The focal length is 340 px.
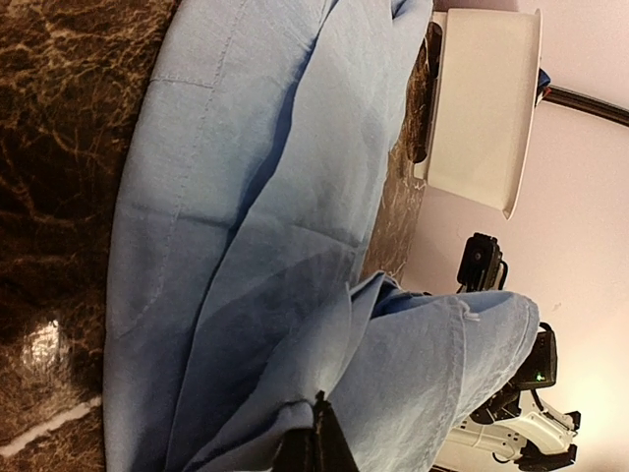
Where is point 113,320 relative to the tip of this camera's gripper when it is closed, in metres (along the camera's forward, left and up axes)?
(0.001, 0.064, 0.028)

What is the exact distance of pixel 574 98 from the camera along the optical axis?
598 mm

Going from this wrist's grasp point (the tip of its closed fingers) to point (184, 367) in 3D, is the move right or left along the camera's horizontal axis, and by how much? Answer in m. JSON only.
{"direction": "left", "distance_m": 0.051}

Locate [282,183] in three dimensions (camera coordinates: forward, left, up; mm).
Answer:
(156, 11, 25)

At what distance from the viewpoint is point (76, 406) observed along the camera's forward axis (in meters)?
0.08

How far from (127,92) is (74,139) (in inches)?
0.81

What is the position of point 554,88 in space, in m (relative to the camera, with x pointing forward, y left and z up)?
(0.619, -0.615, 0.366)

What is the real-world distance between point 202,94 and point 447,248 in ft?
2.48

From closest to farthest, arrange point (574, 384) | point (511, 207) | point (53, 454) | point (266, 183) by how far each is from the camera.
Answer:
point (53, 454) < point (266, 183) < point (511, 207) < point (574, 384)

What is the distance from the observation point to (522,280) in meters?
0.68

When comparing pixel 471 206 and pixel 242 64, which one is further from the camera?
pixel 471 206

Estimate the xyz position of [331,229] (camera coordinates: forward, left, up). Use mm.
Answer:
(214, -16, 5)

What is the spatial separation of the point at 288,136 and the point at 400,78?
0.17 metres

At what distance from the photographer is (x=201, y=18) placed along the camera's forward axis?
0.298 feet

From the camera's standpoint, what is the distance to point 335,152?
0.20 meters

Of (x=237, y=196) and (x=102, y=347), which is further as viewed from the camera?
(x=237, y=196)

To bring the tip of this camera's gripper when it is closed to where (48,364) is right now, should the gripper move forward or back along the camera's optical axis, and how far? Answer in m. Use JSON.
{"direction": "back", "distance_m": 0.019}

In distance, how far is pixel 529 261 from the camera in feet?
2.21

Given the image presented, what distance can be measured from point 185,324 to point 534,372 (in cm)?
34.4

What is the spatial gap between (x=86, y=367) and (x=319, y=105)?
158 mm

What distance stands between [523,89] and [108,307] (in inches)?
20.62

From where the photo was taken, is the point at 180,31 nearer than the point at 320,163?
Yes

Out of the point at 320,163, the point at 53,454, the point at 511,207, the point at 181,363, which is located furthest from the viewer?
the point at 511,207

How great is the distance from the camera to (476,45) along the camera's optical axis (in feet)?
1.32

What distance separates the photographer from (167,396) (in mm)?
116

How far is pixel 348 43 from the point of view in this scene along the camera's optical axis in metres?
0.18

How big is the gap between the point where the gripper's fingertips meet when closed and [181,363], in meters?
0.06
